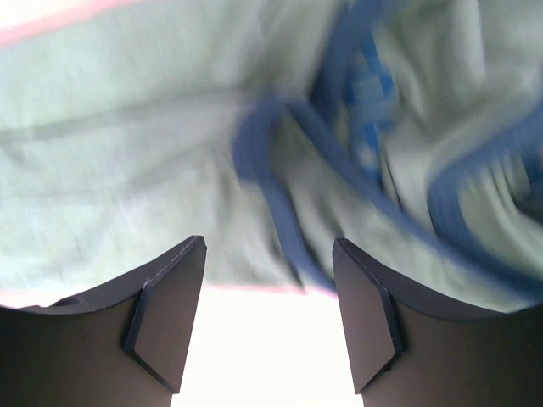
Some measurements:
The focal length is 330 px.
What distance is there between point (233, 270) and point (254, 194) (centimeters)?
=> 6.2
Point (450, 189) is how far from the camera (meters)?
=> 0.176
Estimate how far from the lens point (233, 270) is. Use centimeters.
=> 24.1
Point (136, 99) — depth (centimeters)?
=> 21.0
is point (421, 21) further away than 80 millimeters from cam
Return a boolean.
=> true
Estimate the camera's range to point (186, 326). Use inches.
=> 4.7
